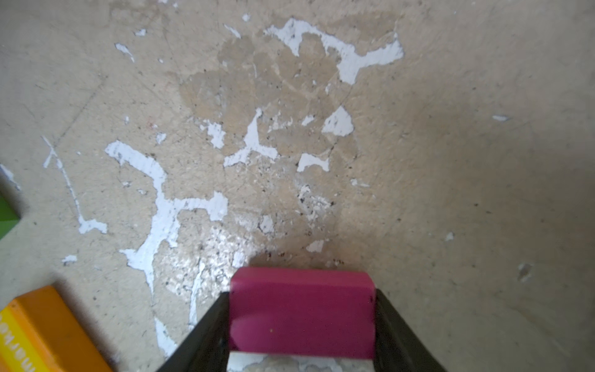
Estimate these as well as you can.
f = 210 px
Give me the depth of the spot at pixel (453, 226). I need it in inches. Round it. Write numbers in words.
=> four inches
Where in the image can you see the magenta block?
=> (302, 312)
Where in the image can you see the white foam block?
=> no white foam block visible
